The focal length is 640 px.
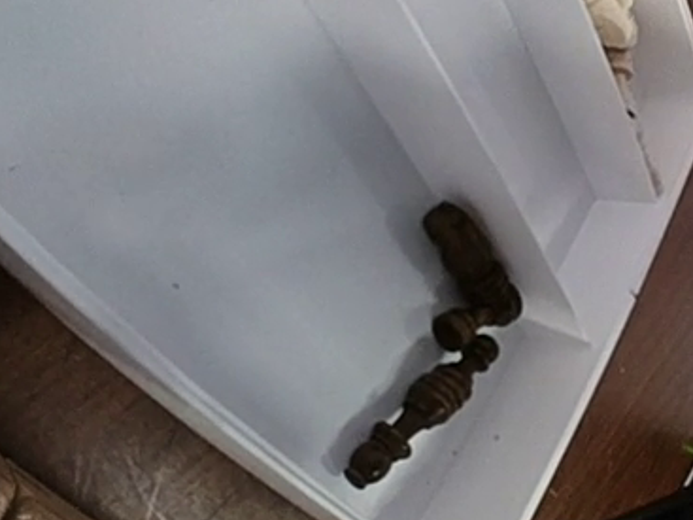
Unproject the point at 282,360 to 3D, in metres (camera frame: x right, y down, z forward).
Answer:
(-0.018, 0.027, 0.174)

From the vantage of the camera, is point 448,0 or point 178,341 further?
point 448,0

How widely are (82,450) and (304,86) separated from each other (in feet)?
0.362

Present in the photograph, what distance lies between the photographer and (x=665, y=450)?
0.378 metres

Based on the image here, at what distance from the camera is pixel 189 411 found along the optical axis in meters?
0.124

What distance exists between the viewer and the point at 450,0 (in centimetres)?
20.6

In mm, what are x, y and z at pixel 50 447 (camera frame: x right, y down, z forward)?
(-71, 42, 135)

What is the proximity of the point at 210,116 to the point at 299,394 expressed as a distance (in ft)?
0.260

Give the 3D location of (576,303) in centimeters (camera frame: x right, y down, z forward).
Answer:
(9.2, 1.7, 24.2)

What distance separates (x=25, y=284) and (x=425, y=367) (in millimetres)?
130

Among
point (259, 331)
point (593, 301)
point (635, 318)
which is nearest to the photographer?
point (259, 331)

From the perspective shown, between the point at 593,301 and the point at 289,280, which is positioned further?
the point at 593,301

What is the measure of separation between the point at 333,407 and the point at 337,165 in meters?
0.070

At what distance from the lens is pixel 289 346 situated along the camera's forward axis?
0.175 m

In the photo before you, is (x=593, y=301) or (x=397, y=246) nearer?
(x=397, y=246)

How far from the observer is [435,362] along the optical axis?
21.2 cm

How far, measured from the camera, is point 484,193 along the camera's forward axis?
0.626 ft

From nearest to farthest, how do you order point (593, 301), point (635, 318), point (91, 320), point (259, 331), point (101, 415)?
point (91, 320) < point (101, 415) < point (259, 331) < point (593, 301) < point (635, 318)

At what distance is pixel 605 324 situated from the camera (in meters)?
0.226

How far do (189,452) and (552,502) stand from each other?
7.74 inches

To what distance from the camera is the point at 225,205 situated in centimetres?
16.0

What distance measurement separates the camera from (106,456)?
0.145 m

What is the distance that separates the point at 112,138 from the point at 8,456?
0.248ft
